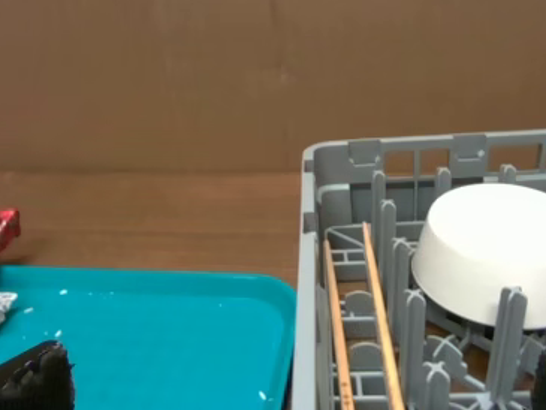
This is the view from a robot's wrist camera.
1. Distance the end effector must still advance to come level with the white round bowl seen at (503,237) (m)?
Around 0.19 metres.
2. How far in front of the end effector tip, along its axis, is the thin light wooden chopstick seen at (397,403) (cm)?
Around 12 centimetres.
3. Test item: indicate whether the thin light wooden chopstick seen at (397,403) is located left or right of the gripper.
Right.
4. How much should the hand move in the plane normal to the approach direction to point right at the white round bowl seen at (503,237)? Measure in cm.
12 centimetres right; 8 centimetres down.
